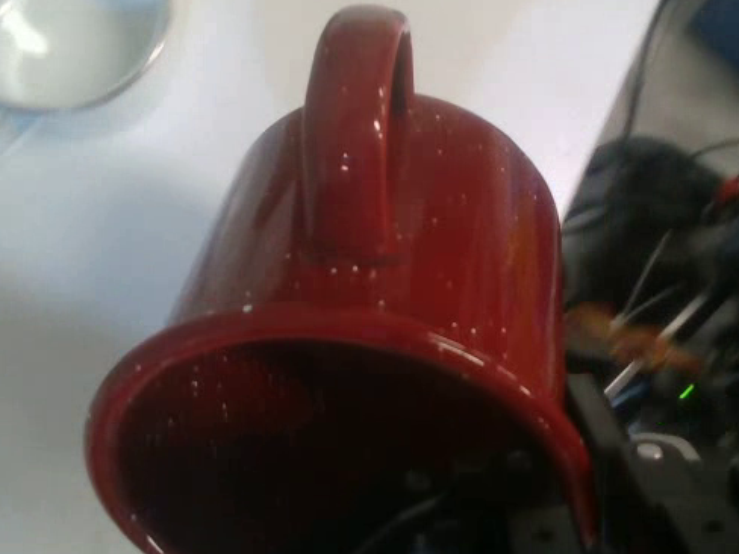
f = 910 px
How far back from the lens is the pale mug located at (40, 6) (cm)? 37.2 cm.
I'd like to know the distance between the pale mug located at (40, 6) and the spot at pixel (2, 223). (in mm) 89 mm.
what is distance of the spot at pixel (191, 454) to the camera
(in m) 0.193 m.
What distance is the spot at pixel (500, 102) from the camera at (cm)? 40.9 cm.
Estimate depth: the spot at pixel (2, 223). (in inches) 15.1 in.
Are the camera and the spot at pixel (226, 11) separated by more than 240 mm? Yes.
